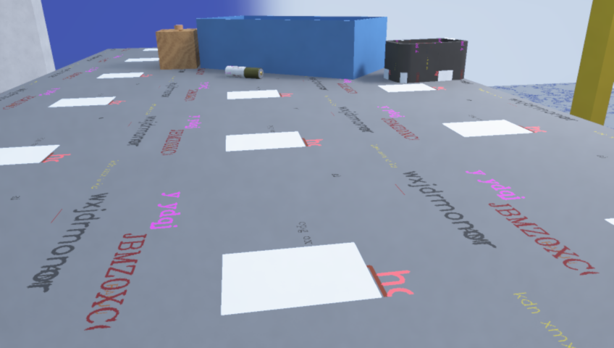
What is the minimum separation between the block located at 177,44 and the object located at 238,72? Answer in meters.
About 0.13 m.

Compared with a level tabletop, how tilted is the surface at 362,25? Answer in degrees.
About 90°.

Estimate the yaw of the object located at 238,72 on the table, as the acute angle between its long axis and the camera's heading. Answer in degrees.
About 65°.

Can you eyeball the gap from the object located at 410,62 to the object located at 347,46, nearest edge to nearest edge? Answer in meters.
About 0.04 m.

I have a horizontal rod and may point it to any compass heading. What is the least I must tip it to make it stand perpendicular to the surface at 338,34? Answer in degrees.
About 0°.

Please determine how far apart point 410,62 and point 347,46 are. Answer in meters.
About 0.10 m.

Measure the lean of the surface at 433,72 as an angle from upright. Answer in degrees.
About 0°.

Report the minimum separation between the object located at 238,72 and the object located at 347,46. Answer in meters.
About 0.05 m.

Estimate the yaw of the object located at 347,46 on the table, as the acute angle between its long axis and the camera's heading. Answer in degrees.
About 61°.

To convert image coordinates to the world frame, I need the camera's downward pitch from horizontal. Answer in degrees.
About 21°.

